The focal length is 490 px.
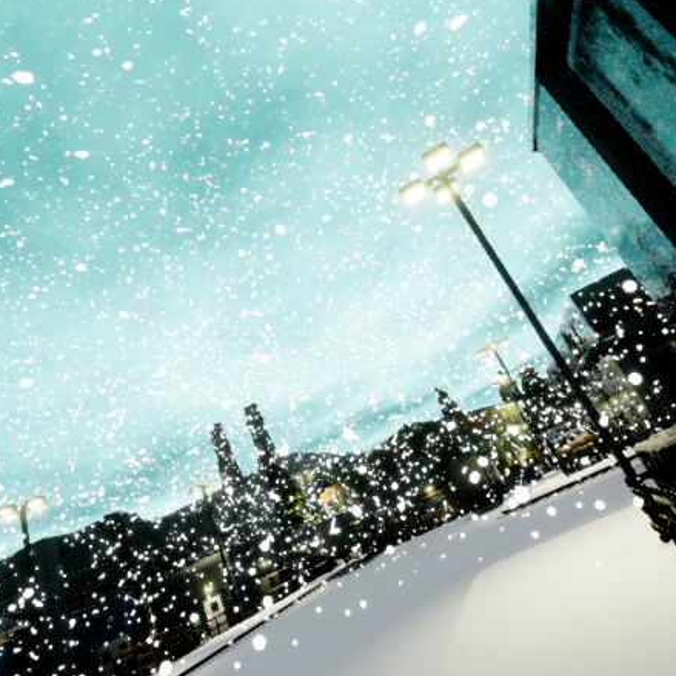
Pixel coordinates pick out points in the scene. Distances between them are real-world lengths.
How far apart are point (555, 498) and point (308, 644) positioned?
1596 centimetres

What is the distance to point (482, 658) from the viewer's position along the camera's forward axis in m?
8.10

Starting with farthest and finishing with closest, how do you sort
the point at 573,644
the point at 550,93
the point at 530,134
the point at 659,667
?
the point at 573,644 → the point at 659,667 → the point at 530,134 → the point at 550,93

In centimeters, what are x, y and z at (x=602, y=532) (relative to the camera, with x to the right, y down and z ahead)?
(677, 491, 1291)

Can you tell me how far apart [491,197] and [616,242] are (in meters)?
1.47

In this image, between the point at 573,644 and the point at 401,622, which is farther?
the point at 401,622

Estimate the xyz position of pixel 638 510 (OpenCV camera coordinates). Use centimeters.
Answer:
(804, 457, 1349)

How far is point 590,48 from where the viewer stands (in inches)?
127

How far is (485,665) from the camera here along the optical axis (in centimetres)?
773

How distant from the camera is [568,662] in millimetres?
6562

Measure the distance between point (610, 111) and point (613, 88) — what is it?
0.22 metres

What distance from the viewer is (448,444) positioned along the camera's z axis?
54072 mm

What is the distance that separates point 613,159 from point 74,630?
41.0 m

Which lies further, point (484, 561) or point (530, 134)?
point (484, 561)

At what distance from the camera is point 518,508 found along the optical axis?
95.6 ft

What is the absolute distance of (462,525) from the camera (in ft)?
117

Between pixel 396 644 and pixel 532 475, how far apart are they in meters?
33.5

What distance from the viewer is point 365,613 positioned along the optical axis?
61.3 ft

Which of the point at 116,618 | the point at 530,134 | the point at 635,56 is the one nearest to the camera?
the point at 635,56

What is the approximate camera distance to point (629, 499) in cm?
1722

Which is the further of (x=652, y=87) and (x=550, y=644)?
(x=550, y=644)

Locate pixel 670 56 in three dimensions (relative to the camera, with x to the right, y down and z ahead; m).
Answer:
(1.78, -1.52, 2.56)

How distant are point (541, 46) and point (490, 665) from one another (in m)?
8.17
